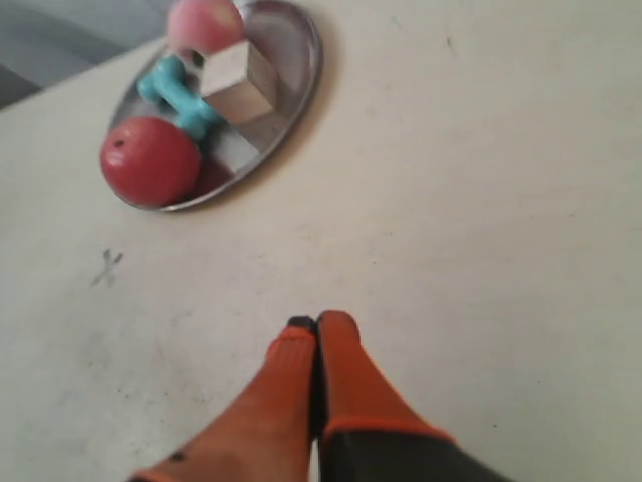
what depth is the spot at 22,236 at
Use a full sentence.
The spot at 22,236 is at a depth of 0.562 meters.
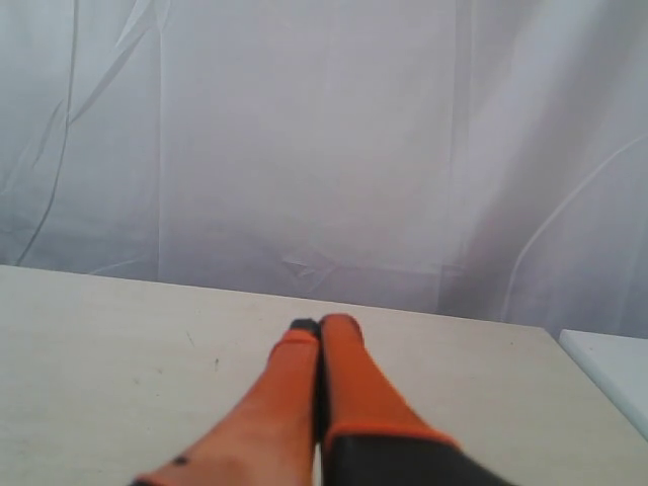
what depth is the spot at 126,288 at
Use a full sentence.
The spot at 126,288 is at a depth of 0.674 meters.
